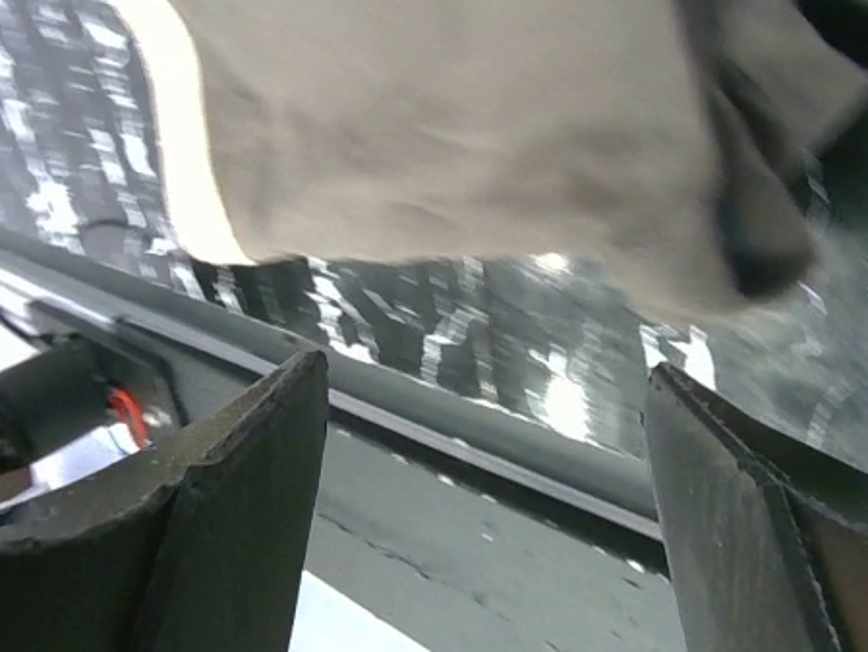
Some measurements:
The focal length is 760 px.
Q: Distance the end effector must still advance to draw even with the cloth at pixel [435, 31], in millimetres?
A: approx. 99 millimetres
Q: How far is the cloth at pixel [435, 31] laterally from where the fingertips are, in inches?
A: left by 0.5 inches
